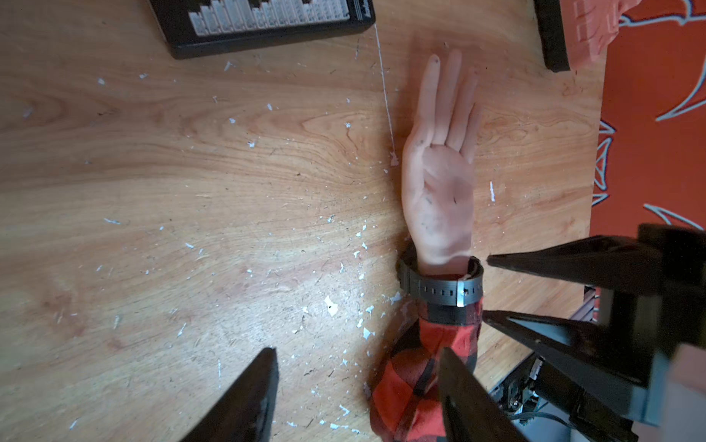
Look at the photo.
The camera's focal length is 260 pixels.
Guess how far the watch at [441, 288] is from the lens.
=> About 23.0 cm
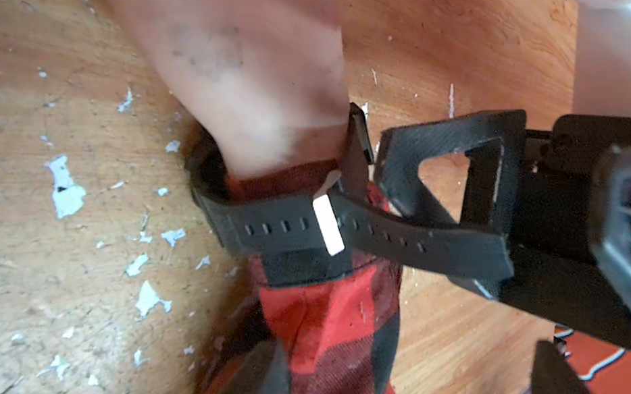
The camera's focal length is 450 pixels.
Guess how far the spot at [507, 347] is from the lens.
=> About 51.2 cm
